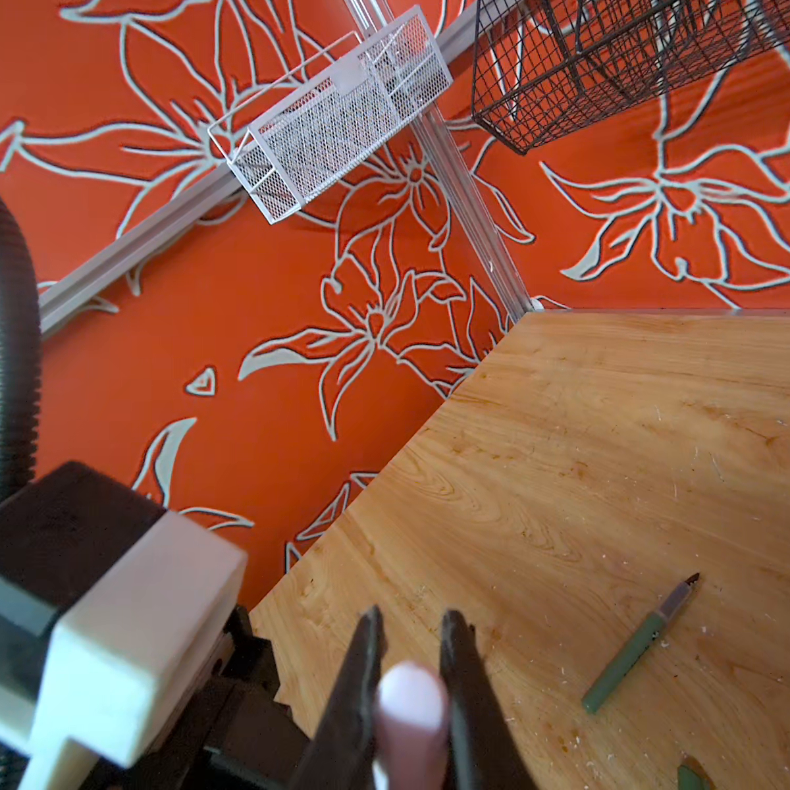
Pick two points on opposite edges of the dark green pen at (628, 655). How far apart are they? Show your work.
Actual size ≈ 12.2 cm
Edge pixels: (585, 709), (696, 572)
Size in the image = √((696 − 585)² + (709 − 572)²) = 176 px
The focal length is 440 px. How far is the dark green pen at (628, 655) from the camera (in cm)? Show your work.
Depth = focal length × actual size / size in the image = 440 × 12.2 / 176 = 30.5 cm
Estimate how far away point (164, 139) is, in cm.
53.5
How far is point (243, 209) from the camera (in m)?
0.585
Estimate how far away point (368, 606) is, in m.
0.493
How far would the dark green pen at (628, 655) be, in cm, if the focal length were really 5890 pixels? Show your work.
Depth = focal length × actual size / size in the image = 5890 × 12.2 / 176 = 408.3 cm
